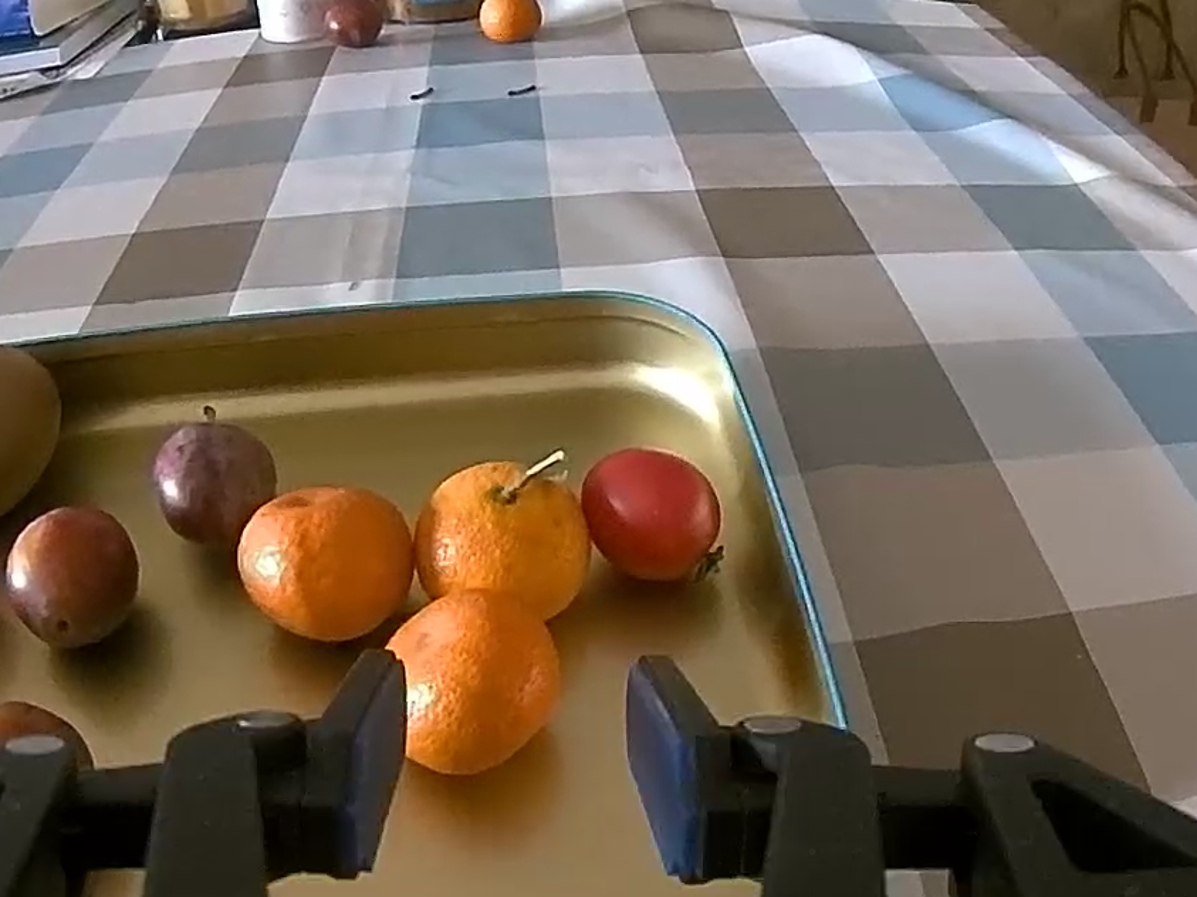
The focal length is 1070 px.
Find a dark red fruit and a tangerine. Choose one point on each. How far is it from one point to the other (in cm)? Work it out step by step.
Dark red fruit: at (68, 572), depth ≈ 24.8 cm
Tangerine: at (479, 662), depth ≈ 21.5 cm
Difference across the image ≈ 10.5 cm
Depth difference = 24.8 − 21.5 = 3.3 cm
Total distance = √(difference across the image² + depth difference²) = √(10.5² + 3.3²) = 11.0 cm
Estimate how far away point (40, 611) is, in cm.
24.5
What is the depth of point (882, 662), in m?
0.248
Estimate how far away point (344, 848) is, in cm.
9.0
